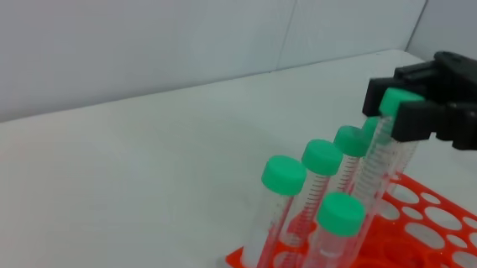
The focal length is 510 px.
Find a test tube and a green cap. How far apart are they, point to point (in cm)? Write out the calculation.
Test tube: at (284, 174), depth ≈ 23.1 cm
Green cap: at (342, 213), depth ≈ 22.1 cm
Gap across the image ≈ 3.0 cm
Depth gap = 23.1 − 22.1 = 1.0 cm
Distance = √(gap across the image² + depth gap²) = √(3.0² + 1.0²) = 3.2 cm
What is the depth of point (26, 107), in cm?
43.4
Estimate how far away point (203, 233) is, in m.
0.361
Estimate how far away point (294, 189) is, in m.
0.236
